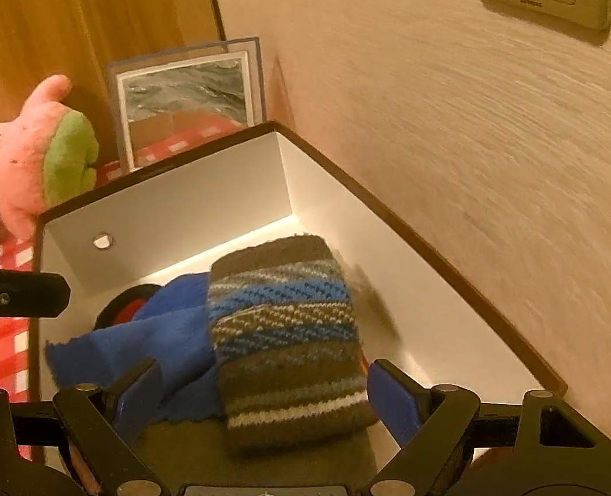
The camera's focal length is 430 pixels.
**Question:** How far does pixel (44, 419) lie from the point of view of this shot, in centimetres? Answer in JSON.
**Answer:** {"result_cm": 7.6}

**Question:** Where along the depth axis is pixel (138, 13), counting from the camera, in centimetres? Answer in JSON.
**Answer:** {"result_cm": 54.5}

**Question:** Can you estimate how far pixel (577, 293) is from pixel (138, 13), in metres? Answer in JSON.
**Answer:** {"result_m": 0.646}

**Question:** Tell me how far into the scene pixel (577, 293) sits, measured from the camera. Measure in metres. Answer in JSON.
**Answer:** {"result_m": 0.220}

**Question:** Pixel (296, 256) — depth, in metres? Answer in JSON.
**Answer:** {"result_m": 0.291}

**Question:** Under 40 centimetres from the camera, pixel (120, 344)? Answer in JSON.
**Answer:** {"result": true}

